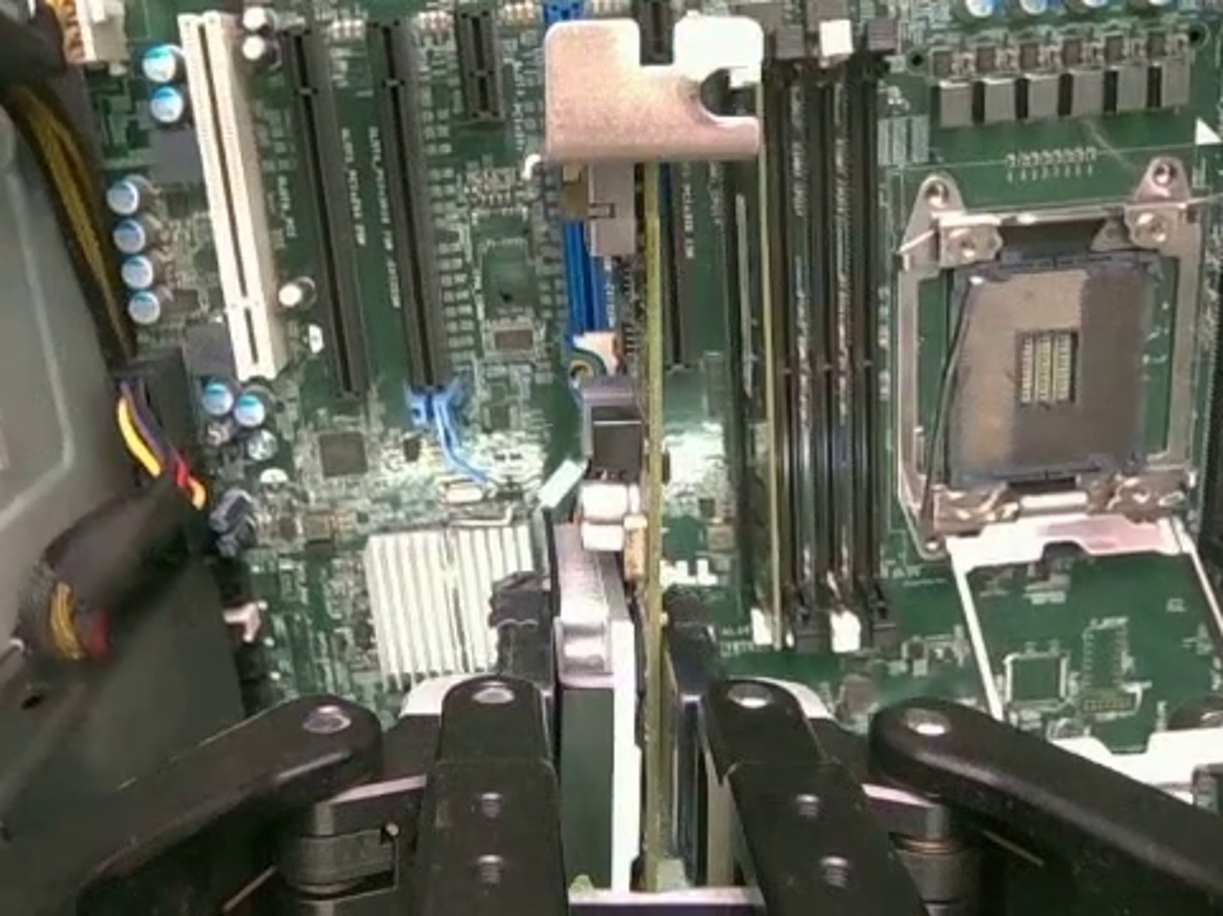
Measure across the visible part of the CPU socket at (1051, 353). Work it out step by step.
Physical size: about 7.6 cm
Opposite edges: (896, 363), (1192, 345)
Size in the image = sqrt((1192 - 896)^2 + (363 - 345)^2) = 297 px
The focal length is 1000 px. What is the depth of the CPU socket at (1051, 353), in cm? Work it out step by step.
Distance from the camera = focal length * physical size / size in the image = 1000 * 7.6 / 297 = 25.6 cm
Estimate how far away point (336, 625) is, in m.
0.273
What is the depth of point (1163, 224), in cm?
23.9
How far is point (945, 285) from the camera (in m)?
0.248
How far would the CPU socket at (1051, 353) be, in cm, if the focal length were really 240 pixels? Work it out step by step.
Distance from the camera = focal length * physical size / size in the image = 240 * 7.6 / 297 = 6.1 cm
